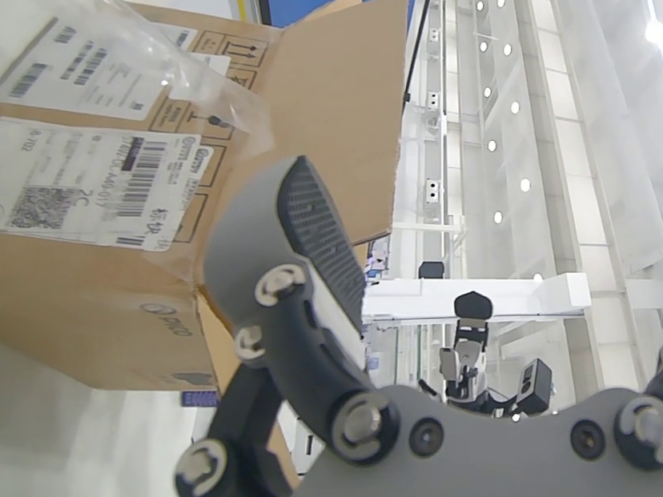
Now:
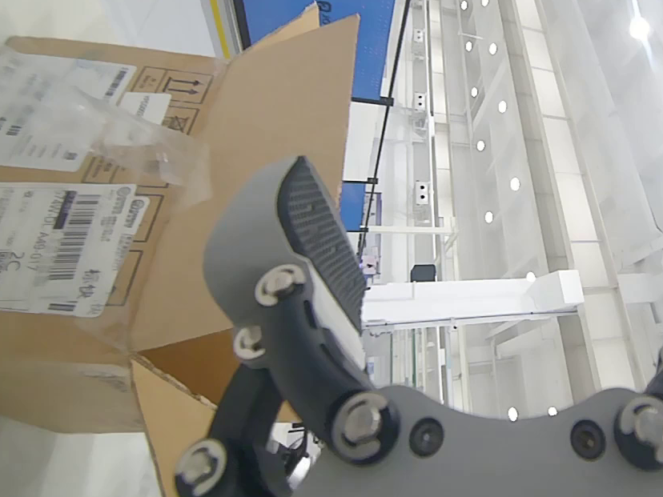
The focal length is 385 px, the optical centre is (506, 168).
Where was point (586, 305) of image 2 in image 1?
[593, 308]
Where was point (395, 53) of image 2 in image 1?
[413, 50]
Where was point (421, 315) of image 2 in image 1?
[428, 312]
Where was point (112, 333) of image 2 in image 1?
[179, 267]
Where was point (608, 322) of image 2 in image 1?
[614, 326]
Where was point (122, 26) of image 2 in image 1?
hidden
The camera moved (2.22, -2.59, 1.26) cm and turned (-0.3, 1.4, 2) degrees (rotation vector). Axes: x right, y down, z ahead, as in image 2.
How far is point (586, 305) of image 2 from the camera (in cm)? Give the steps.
Same point in image 1: (593, 308)
Lens distortion: small
Without the rotation = (593, 308) rotated by (0.3, -1.4, -2) degrees = (588, 302)
Disparity in y = 302 - 305 = -3 px, too small to triangulate
Estimated depth: about 502.1 cm
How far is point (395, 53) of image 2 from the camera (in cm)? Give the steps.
Same point in image 1: (413, 50)
Lens distortion: small
Without the rotation = (413, 50) rotated by (0.3, -1.4, -2) degrees = (399, 51)
Disparity in x = 399 - 395 = 4 px, too small to triangulate
Estimated depth: about 291.3 cm
